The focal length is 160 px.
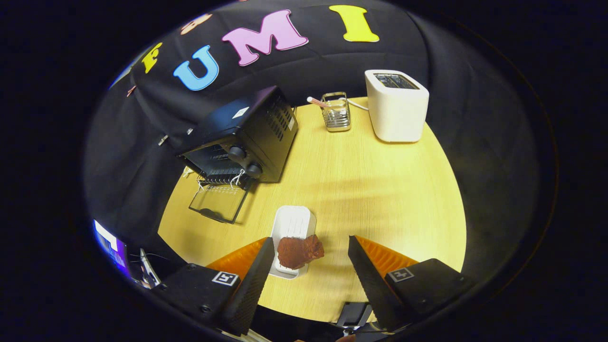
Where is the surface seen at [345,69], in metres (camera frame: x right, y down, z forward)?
(0.161, -0.542, 0.506)

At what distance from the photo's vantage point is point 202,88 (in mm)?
574

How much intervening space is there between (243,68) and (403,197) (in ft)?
2.768

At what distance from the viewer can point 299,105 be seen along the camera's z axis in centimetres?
69.6

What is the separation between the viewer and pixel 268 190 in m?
0.394

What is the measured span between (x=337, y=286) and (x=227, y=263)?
0.225 m

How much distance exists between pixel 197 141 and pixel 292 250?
36.1cm

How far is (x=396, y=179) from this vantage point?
0.295 m

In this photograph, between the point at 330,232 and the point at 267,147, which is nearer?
the point at 330,232

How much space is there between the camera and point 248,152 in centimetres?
29.1

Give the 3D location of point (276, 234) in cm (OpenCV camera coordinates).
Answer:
(-6.0, 12.2, 26.8)

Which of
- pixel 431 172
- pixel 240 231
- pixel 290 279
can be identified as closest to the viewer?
pixel 290 279

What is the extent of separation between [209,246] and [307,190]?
34.6 cm

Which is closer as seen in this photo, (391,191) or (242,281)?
(242,281)

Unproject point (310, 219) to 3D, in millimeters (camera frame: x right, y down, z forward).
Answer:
(4, 86, 270)

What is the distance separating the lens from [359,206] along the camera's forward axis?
291 millimetres

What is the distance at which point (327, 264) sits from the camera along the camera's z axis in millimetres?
242

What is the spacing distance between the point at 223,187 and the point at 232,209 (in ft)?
0.387

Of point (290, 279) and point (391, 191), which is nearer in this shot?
point (290, 279)

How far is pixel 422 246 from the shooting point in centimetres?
19.7

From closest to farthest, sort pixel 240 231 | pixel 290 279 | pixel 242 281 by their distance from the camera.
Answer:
1. pixel 242 281
2. pixel 290 279
3. pixel 240 231

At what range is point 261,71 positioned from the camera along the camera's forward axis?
0.535 m

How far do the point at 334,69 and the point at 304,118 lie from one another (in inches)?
12.41
